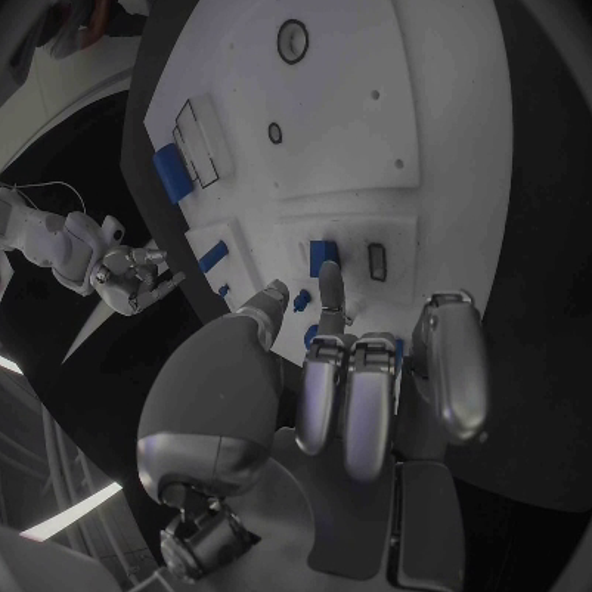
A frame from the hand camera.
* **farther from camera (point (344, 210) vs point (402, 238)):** Point (344, 210).
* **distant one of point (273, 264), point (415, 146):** Point (273, 264).
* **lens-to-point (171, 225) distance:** 39.1 cm.
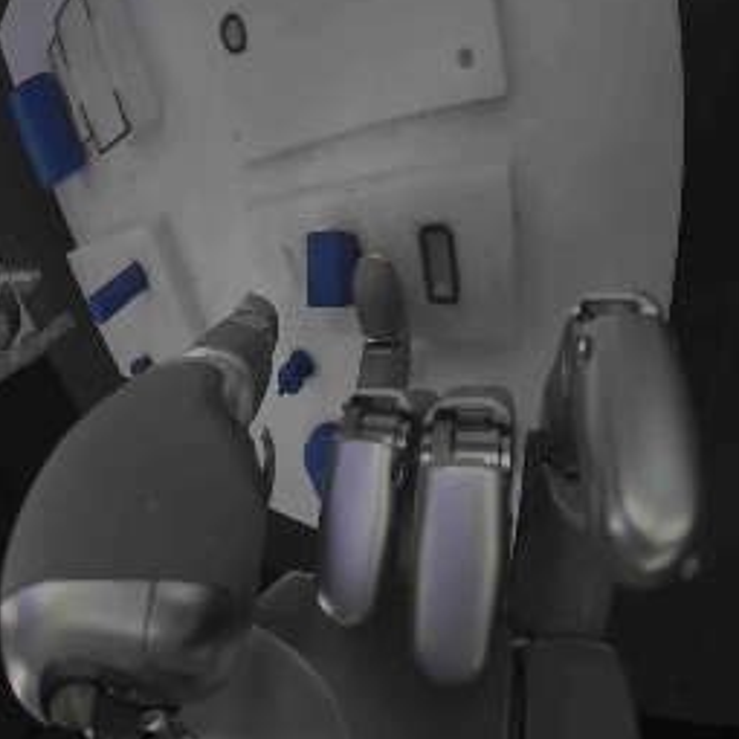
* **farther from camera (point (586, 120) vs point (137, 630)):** Point (586, 120).
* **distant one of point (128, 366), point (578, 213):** Point (128, 366).
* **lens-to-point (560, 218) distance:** 11.4 cm.
